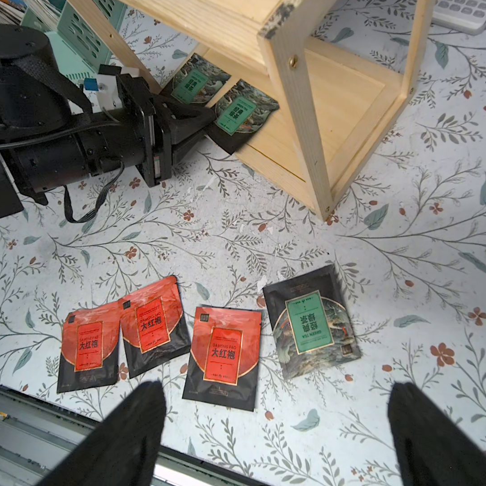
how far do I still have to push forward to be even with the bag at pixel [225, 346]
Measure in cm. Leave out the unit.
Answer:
17
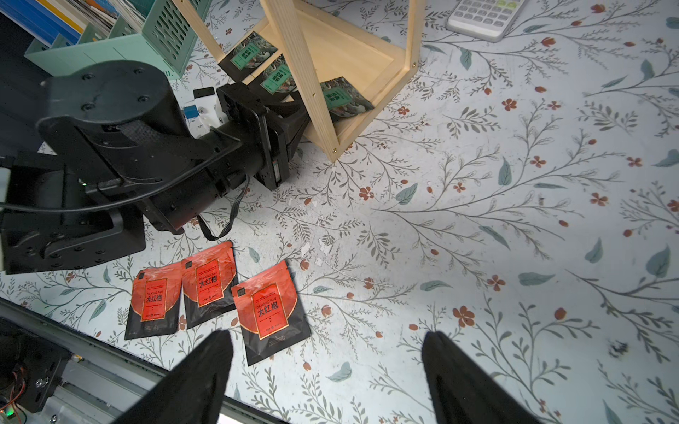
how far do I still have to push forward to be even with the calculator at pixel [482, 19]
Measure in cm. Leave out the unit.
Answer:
36
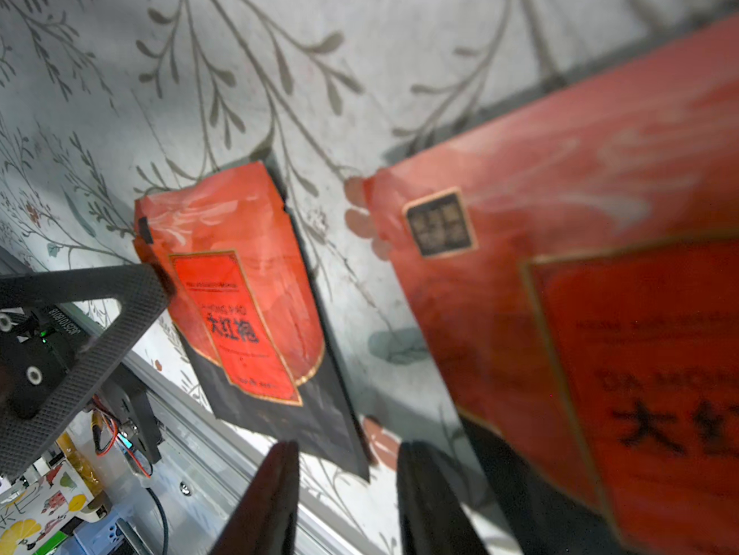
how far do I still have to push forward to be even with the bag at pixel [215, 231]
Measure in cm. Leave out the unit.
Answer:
3
